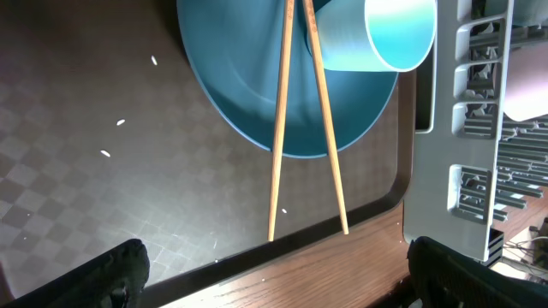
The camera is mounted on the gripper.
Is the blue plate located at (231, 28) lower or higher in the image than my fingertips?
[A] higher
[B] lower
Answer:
A
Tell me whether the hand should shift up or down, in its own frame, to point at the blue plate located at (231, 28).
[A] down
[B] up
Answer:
B
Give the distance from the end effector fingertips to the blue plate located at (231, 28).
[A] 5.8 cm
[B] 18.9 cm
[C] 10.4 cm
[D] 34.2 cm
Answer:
B
